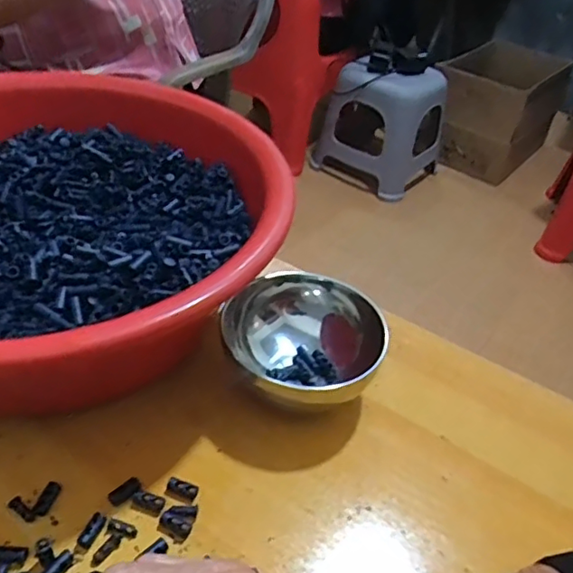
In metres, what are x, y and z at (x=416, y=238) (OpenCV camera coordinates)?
(0.360, -0.134, 1.621)

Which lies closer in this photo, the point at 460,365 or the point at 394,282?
the point at 460,365

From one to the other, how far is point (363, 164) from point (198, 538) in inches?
55.60

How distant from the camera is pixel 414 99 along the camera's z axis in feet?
5.086

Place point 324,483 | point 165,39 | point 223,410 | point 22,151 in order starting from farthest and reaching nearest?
point 165,39 → point 22,151 → point 223,410 → point 324,483

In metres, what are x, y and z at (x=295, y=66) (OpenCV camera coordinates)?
(0.023, -0.581, 1.541)

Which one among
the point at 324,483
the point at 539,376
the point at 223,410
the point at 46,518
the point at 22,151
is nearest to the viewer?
the point at 46,518

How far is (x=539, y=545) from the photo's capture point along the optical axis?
343mm

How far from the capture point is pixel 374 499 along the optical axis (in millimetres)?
360

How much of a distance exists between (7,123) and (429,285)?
129.6cm

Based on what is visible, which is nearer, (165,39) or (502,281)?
(165,39)

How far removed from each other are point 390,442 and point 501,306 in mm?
1249

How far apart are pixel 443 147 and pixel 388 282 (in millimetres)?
468

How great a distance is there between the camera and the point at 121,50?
0.875m

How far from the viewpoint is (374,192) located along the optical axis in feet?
5.384

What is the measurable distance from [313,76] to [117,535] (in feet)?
4.719

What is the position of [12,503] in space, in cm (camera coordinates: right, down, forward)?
(-15.4, 12.2, 32.8)

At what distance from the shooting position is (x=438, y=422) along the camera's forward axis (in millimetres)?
407

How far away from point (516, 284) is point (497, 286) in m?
0.050

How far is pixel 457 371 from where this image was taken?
17.87 inches

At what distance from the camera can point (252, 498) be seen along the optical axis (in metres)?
0.353

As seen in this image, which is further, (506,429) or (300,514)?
(506,429)

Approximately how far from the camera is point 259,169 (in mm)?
444
